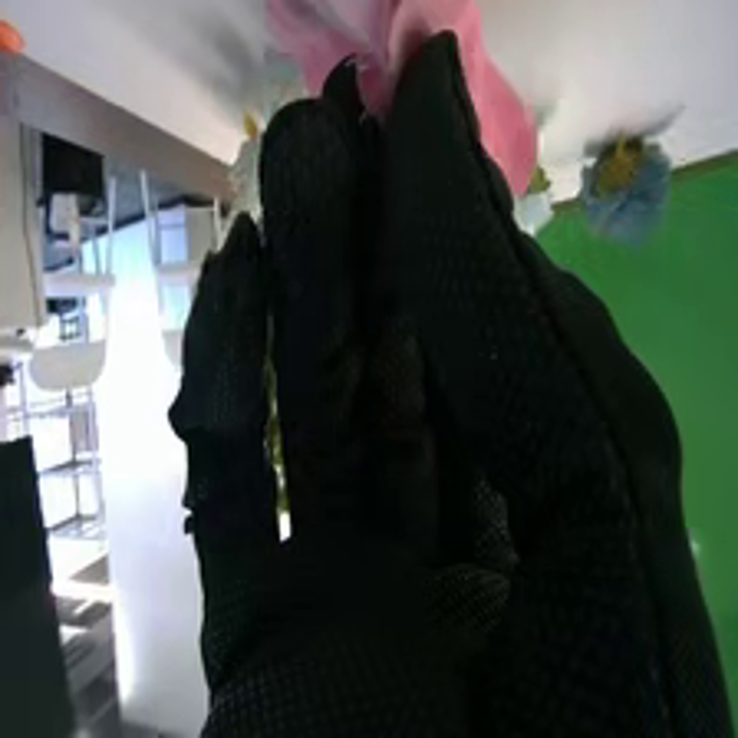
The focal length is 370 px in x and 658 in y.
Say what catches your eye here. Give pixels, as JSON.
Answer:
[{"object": "pink flower", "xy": [502, 100]}]

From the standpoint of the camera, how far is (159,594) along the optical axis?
112.44 inches

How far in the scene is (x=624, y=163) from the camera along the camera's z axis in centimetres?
21.0

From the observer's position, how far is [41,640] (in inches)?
26.20

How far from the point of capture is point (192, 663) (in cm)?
279.8

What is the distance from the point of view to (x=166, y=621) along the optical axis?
284.7 centimetres

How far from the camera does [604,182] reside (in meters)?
0.214
